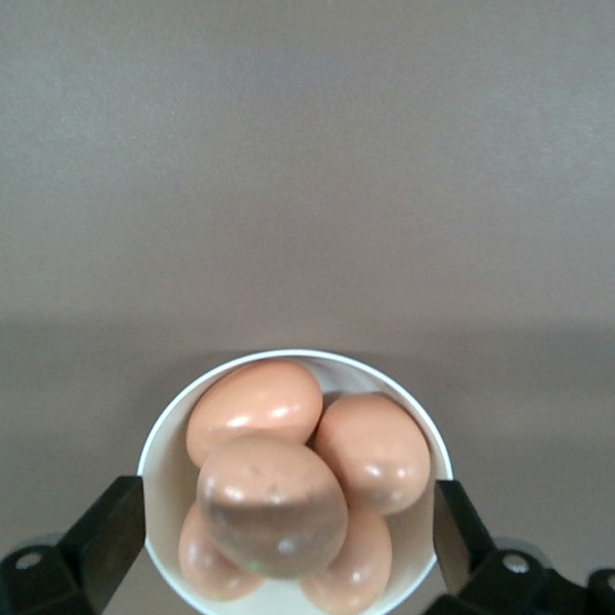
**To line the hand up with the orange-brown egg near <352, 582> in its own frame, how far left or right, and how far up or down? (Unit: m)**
0.021 to the right, 0.046 down

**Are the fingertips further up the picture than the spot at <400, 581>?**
yes

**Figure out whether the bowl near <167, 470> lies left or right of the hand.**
left

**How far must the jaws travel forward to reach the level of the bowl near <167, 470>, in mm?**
35

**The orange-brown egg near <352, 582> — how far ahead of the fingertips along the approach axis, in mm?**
17

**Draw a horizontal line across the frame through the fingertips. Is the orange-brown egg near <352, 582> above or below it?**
below

